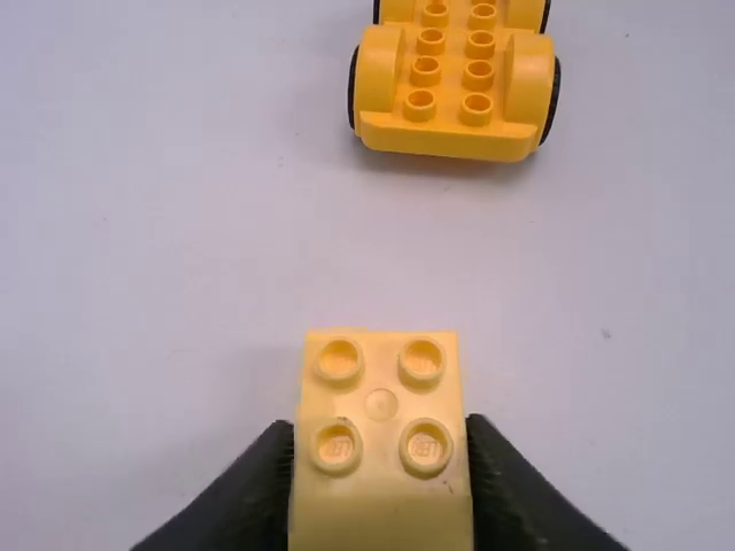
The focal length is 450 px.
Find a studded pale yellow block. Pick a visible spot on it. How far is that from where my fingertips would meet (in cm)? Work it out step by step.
Where the fingertips would meet: at (379, 442), depth ≈ 9.5 cm
Studded pale yellow block: at (381, 470), depth ≈ 8.0 cm
Forward = object depth − fingertip depth = 8.0 − 9.5 = -1.5 cm
Right of the fingertips ≈ 0.0 cm
Down from the fingertips ≈ -0.1 cm
Straight-line distance = √(forward² + right² + down²) = √((-1.5)² + 0.0² + (-0.1)²) = 1.5 cm
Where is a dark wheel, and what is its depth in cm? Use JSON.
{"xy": [557, 66], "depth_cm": 12.9}
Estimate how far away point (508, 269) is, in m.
0.126
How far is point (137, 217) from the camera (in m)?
0.139
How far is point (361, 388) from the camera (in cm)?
8.7
